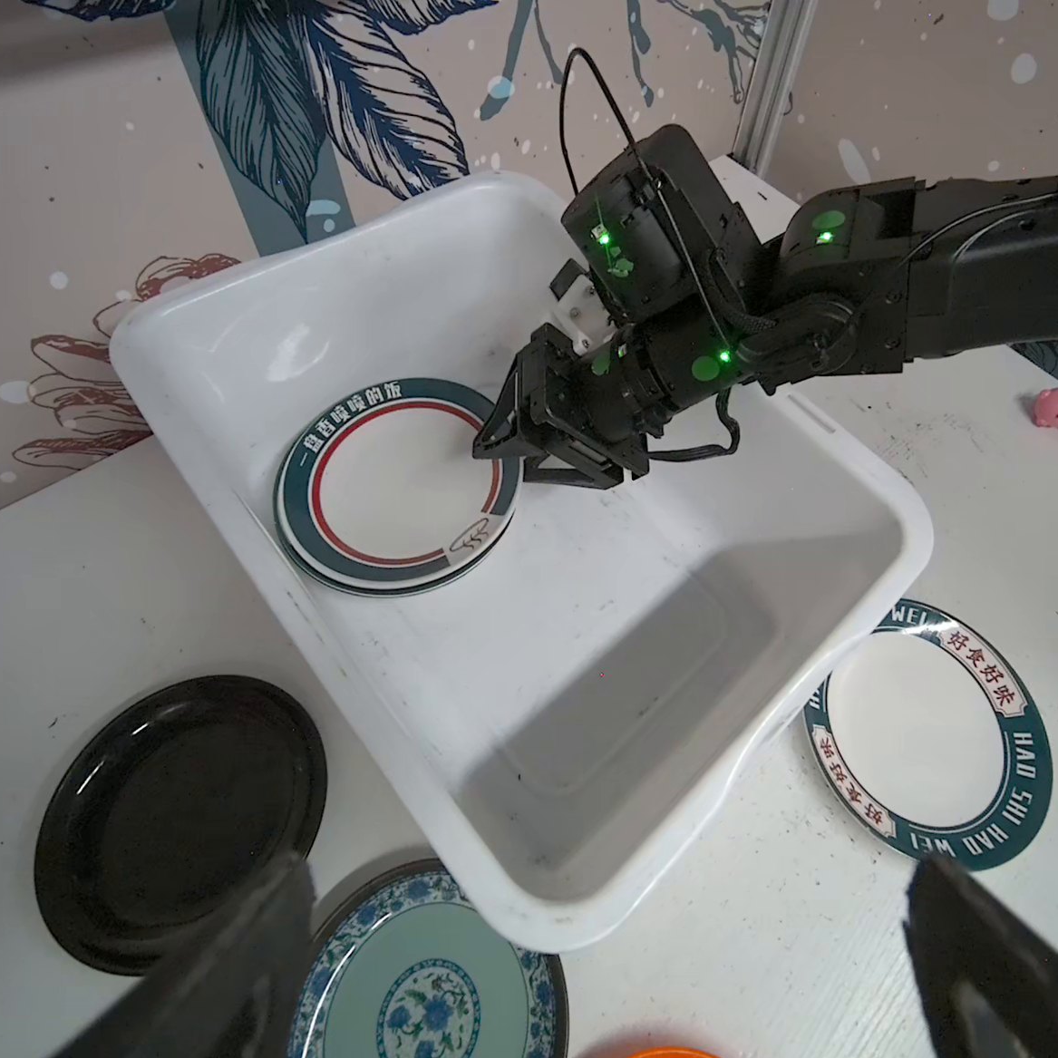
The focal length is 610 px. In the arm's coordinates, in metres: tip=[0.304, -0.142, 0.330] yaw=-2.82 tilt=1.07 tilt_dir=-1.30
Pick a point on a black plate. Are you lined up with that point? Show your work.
Black plate: pixel (179, 819)
Where the gripper would land if it went straight down: (560, 941)
Offset right in the image ≈ -0.223 m
Offset up in the image ≈ 0.065 m
Image right, in the arm's axes = (cos(yaw), sin(yaw)) = (cos(-2.82), sin(-2.82)) = (-0.949, -0.316)
Image up, in the arm's axes = (-sin(yaw), cos(yaw)) = (0.316, -0.949)
Move = offset right × image right + offset up × image up = -0.223 × (-0.949, -0.316) + 0.065 × (0.316, -0.949) = (0.232, 0.009) m
Target = tip + move = (0.304, -0.142) + (0.232, 0.009) = (0.536, -0.133) m
Length of the move = √(0.232² + 0.009²) = 0.232 m
Lined up (within 0.02 m)? 0.232 ≥ 0.02, so no
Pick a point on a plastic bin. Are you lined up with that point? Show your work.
Plastic bin: pixel (590, 583)
Where the gripper would land if it went straight down: (560, 941)
Offset right in the image ≈ 0.021 m
Offset up in the image ≈ 0.226 m
Image right, in the arm's axes = (cos(yaw), sin(yaw)) = (cos(-2.82), sin(-2.82)) = (-0.949, -0.316)
Image up, in the arm's axes = (-sin(yaw), cos(yaw)) = (0.316, -0.949)
Move = offset right × image right + offset up × image up = 0.021 × (-0.949, -0.316) + 0.226 × (0.316, -0.949) = (0.051, -0.221) m
Target = tip + move = (0.304, -0.142) + (0.051, -0.221) = (0.355, -0.363) m
Length of the move = √(0.051² + (-0.221)²) = 0.227 m
Lined up (within 0.02 m)? 0.227 ≥ 0.02, so no
